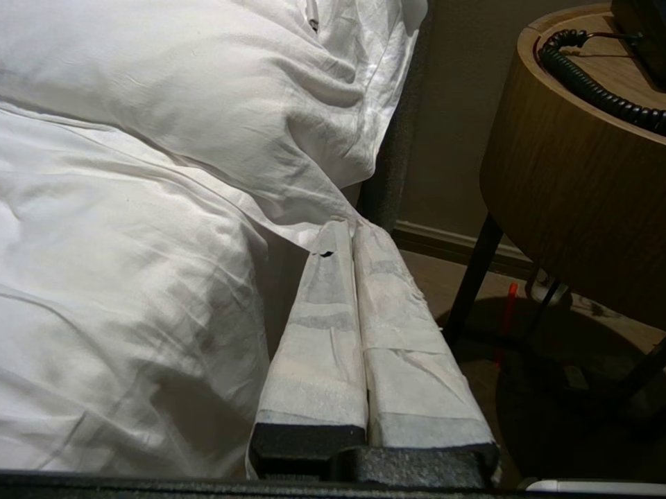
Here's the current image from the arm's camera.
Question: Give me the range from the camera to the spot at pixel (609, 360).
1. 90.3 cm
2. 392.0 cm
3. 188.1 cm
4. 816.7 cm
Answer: 1

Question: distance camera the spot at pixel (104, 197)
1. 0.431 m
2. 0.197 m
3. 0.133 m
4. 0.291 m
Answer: 4

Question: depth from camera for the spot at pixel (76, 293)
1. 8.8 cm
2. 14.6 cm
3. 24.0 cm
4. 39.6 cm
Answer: 3

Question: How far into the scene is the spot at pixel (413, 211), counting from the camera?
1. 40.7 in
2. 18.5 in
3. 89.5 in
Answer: 1

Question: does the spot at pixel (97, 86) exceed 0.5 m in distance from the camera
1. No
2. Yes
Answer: 1

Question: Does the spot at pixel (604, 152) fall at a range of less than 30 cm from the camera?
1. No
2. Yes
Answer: 1

